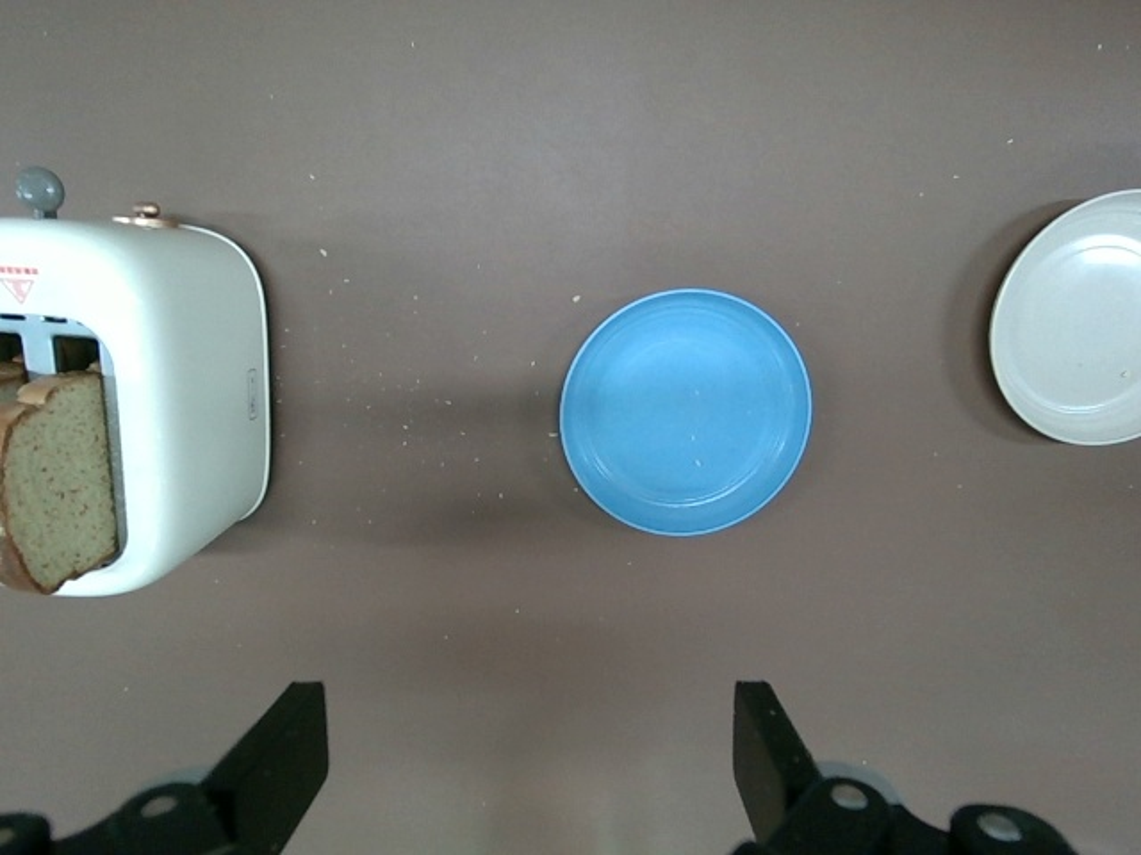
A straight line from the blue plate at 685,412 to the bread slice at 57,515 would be 0.42 meters long.
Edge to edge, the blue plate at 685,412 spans 0.20 meters.
